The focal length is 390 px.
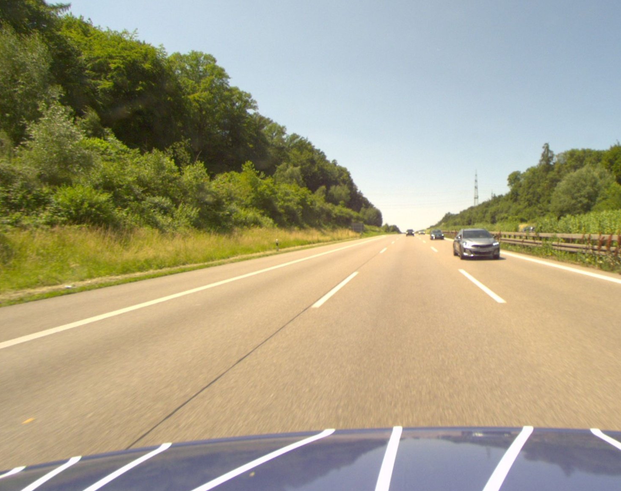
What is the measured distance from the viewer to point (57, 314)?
9840 mm

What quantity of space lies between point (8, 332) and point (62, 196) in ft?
47.1

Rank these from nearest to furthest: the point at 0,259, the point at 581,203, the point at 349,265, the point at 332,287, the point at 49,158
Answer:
the point at 332,287 < the point at 0,259 < the point at 349,265 < the point at 49,158 < the point at 581,203

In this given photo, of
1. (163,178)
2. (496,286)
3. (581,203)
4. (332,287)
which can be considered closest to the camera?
(496,286)

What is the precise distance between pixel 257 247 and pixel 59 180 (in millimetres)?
12966

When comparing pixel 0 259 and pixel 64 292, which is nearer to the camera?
pixel 64 292

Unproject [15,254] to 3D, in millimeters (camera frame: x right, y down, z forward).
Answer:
(-9713, 287, 16050)

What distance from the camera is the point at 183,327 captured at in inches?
302

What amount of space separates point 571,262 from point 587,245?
1.01 m

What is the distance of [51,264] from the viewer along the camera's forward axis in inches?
637

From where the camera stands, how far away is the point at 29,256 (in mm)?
16202

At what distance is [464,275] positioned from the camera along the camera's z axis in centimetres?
1229

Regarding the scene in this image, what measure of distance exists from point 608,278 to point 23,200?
23.1 m

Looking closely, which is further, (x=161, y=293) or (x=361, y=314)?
(x=161, y=293)

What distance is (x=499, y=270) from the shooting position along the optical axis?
43.3 feet

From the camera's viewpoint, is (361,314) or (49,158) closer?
(361,314)

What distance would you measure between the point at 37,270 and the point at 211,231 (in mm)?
15743

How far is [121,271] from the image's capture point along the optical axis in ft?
57.8

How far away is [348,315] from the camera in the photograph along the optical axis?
7.52 m

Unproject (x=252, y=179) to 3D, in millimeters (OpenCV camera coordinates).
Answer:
(-5771, -7413, 45871)

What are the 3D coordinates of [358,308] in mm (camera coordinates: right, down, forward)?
(1104, 1340, 8244)

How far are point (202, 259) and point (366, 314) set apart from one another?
1723cm

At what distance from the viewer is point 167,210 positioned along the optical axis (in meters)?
29.4
